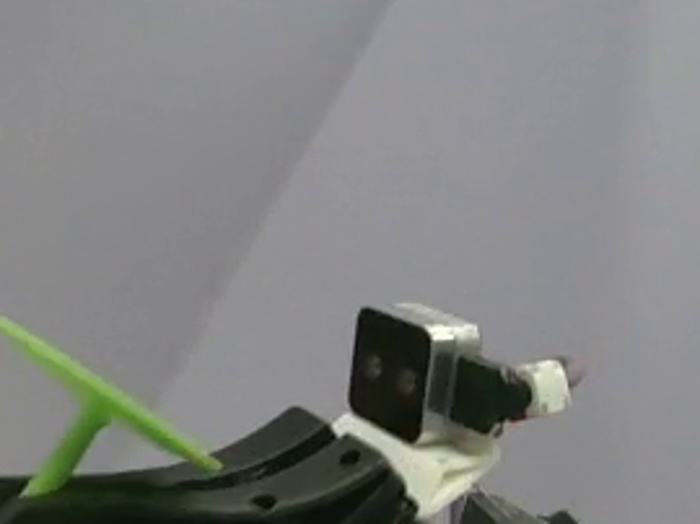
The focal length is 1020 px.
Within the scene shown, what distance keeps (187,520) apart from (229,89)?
759 millimetres

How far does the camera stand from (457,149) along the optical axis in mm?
1022

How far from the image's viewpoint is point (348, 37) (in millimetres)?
1076

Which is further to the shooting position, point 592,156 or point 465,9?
point 465,9

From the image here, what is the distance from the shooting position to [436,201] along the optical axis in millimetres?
1025

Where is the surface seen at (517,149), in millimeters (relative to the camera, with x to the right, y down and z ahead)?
(150, -101, 989)

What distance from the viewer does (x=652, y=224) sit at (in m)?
0.909

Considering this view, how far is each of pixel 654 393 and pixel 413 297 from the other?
0.248m

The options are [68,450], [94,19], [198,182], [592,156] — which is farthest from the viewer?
[198,182]

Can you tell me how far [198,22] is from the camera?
917mm

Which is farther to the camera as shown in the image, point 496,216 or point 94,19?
point 496,216

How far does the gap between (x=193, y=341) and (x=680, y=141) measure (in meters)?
0.548

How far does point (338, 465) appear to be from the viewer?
0.305 meters

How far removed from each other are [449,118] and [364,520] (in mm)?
771

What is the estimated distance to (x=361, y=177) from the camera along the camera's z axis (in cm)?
107.7

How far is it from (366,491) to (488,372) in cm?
6.1

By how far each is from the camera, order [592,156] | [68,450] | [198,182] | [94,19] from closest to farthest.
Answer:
[68,450] → [94,19] → [592,156] → [198,182]

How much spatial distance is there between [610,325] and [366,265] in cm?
25.7

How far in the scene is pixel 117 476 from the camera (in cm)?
28.9

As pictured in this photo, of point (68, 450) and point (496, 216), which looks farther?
point (496, 216)

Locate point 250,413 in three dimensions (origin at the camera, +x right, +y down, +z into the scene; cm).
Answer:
(-11.0, 16.6, 110.0)

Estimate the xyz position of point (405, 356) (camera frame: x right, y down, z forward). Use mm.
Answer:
(18, 32, 344)

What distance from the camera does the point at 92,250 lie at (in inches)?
38.17
